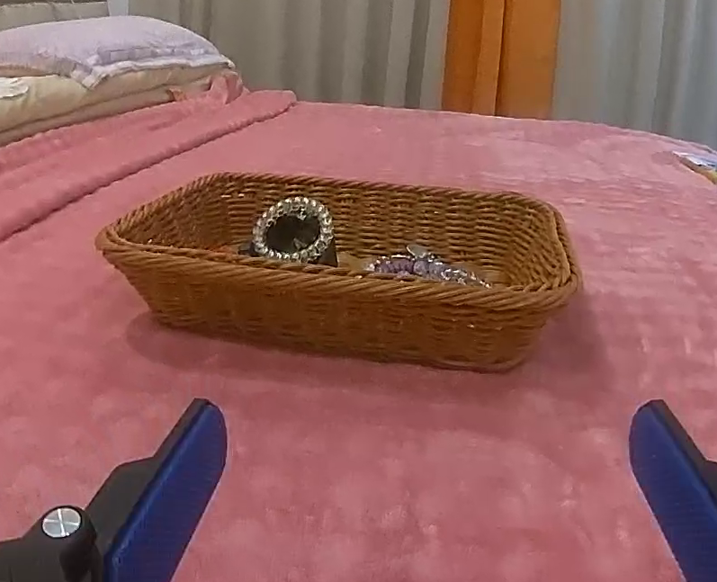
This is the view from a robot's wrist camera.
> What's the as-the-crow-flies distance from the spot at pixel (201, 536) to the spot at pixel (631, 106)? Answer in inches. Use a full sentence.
Taking depth into account, the spot at pixel (201, 536) and the spot at pixel (631, 106) are 85.3 inches apart.
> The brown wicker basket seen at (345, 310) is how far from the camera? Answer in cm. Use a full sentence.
In camera coordinates, the brown wicker basket seen at (345, 310) has a depth of 29.6 centimeters.
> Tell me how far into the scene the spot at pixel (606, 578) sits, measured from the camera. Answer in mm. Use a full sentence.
The depth of the spot at pixel (606, 578) is 171 millimeters.
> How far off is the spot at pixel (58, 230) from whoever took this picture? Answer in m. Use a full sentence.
In camera coordinates, the spot at pixel (58, 230) has a depth of 0.501 meters.
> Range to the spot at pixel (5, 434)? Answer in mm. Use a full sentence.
The spot at pixel (5, 434) lies at roughly 237 millimeters from the camera.
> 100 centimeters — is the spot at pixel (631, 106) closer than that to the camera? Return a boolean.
false
